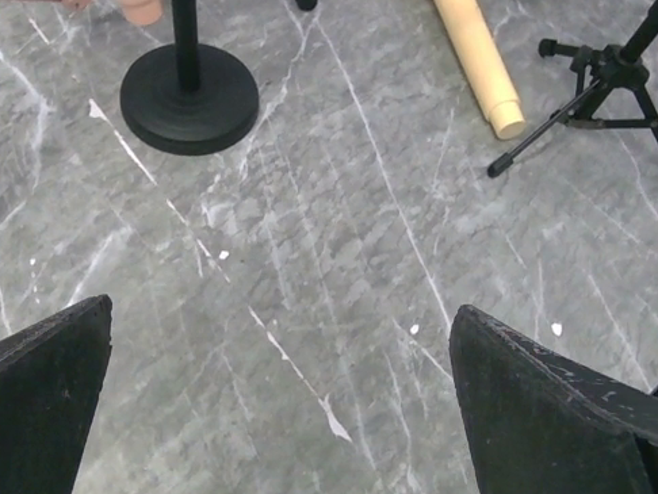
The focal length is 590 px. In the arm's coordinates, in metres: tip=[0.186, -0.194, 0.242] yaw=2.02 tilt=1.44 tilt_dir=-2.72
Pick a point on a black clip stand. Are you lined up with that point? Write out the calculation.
Black clip stand: at (613, 64)
Going straight down, the gripper lands at: (233, 478)
Offset right in the picture ≈ 0.262 m
Offset up in the picture ≈ 0.286 m
Picture right, in the arm's axes = (cos(yaw), sin(yaw)) = (cos(2.02), sin(2.02)) = (-0.434, 0.901)
Picture up, in the arm's axes = (-sin(yaw), cos(yaw)) = (-0.901, -0.434)
Move = offset right × picture right + offset up × picture up = 0.262 × (-0.434, 0.901) + 0.286 × (-0.901, -0.434) = (-0.371, 0.112) m
Target = tip + move = (0.186, -0.194) + (-0.371, 0.112) = (-0.185, -0.082) m
Length of the move = √((-0.371)² + 0.112²) = 0.388 m
Lined up (within 0.02 m)? 0.388 ≥ 0.02, so no
